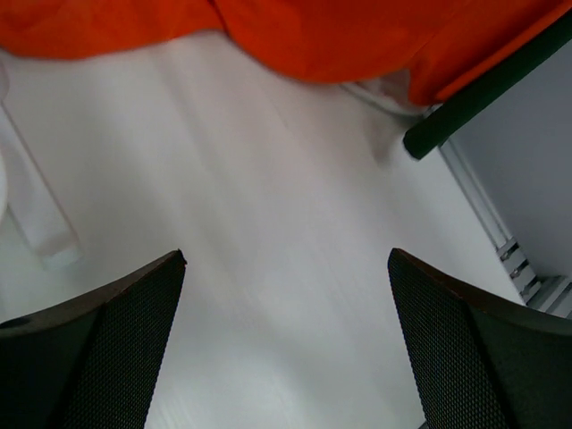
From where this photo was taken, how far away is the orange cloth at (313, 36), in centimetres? 41.7 centimetres
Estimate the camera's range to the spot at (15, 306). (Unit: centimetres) 26.9 centimetres
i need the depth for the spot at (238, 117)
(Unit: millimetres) 395 millimetres
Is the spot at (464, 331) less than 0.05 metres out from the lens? No
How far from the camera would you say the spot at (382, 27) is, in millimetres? 378 millimetres
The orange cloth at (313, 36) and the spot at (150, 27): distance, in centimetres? 18.4 centimetres
